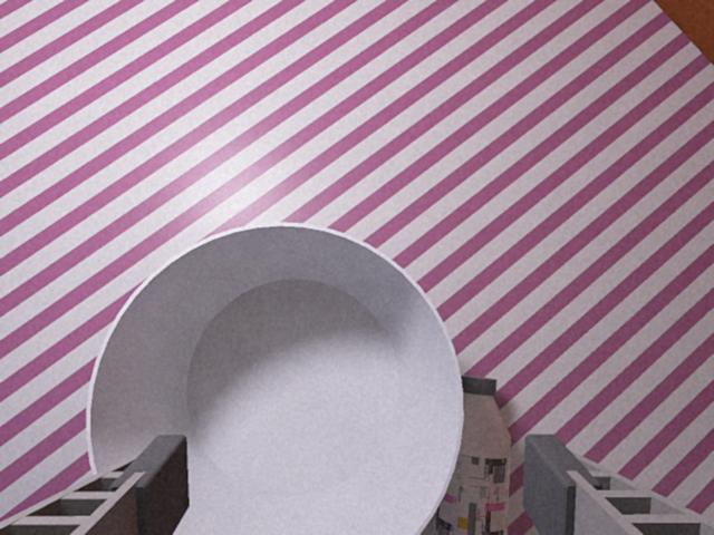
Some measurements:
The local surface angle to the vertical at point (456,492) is 48°.
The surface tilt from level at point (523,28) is 0°.
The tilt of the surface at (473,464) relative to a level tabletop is 19°.
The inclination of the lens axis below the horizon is 80°.
